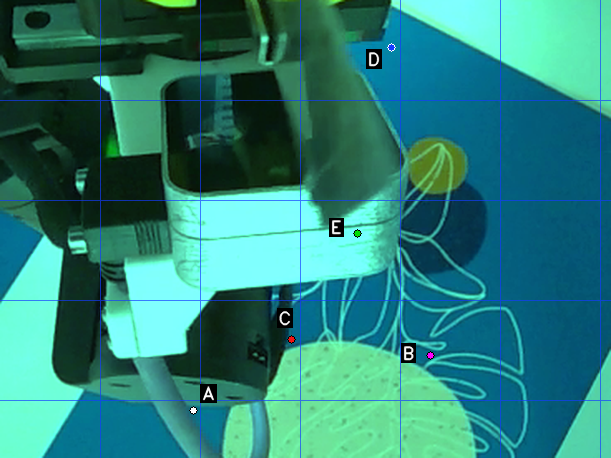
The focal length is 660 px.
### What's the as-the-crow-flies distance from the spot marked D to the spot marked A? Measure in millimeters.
424

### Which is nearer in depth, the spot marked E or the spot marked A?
spot marked E

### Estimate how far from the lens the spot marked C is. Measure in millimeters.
648

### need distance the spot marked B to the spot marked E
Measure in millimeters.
556

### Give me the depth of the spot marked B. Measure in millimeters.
646

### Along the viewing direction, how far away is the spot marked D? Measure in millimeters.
696

